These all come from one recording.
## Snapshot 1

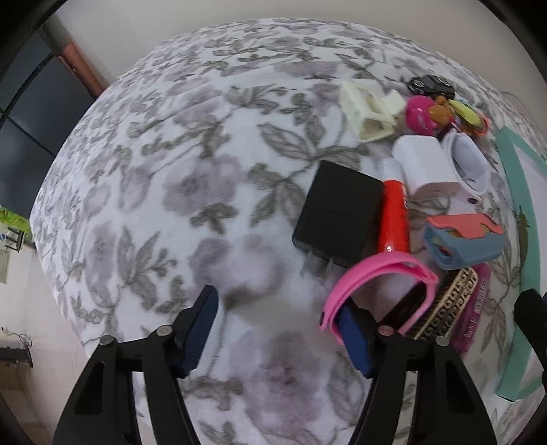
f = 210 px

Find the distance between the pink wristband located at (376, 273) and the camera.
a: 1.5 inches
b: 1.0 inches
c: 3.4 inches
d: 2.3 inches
c

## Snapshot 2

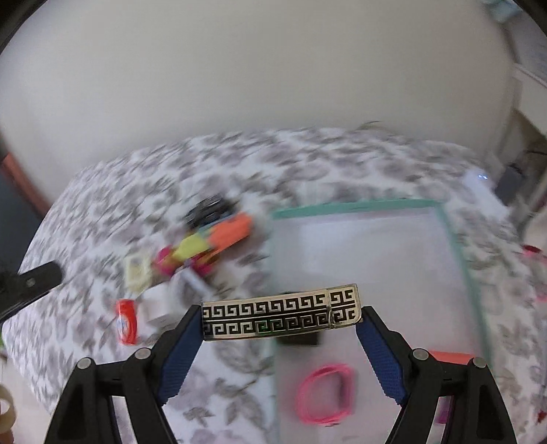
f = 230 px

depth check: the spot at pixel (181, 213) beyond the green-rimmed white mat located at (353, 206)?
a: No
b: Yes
b

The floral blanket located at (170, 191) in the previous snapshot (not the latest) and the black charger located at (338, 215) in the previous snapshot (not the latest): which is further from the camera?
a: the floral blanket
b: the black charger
a

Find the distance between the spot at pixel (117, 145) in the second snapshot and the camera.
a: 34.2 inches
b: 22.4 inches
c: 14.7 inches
b

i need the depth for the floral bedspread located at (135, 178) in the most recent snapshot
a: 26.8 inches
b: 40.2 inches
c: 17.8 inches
c

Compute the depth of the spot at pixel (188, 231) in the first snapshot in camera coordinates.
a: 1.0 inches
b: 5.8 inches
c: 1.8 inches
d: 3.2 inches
b

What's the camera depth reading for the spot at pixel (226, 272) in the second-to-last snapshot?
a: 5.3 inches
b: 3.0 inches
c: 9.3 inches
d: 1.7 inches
a

